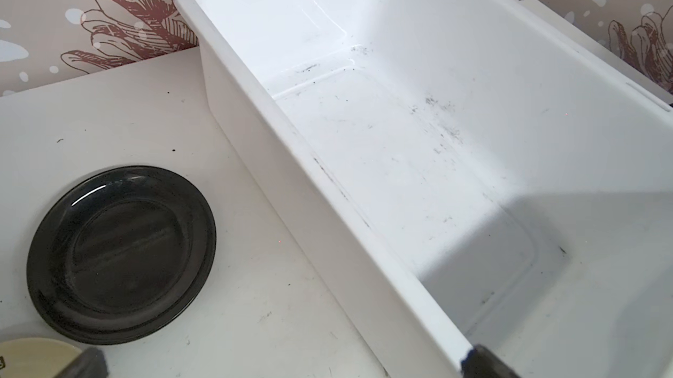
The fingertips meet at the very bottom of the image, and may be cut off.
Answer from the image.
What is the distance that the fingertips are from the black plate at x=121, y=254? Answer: 27 cm
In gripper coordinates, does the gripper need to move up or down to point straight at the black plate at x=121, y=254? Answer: down
